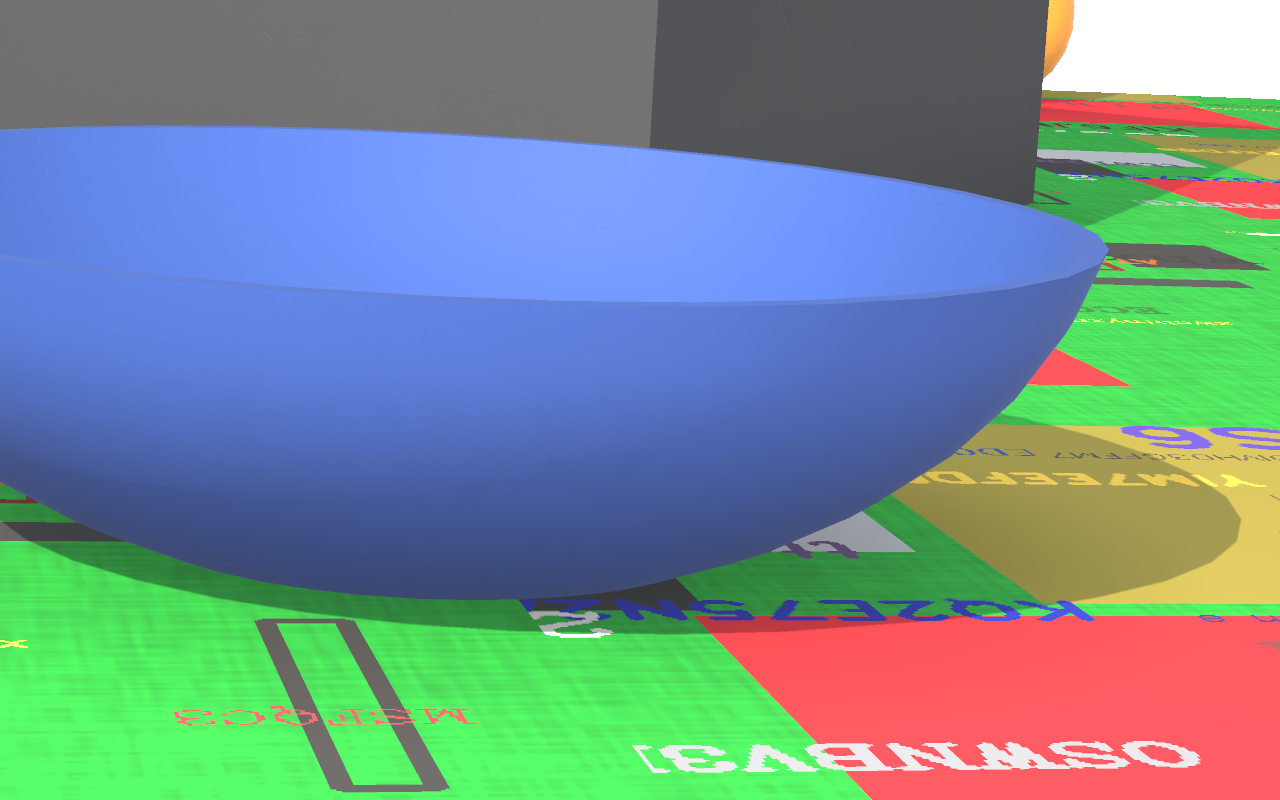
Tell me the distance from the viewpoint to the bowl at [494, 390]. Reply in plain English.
The camera is 37.1 centimetres from the bowl at [494, 390].
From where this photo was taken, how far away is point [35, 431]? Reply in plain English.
Close to 39.3 centimetres.
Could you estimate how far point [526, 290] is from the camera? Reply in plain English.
53.0 centimetres from the camera.
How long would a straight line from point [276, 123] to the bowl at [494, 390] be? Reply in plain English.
Around 28.8 centimetres.
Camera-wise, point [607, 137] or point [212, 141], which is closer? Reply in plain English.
The nearer one is point [212, 141].
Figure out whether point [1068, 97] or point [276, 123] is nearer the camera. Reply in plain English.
Point [276, 123], it seems.
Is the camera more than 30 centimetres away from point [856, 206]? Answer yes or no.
yes
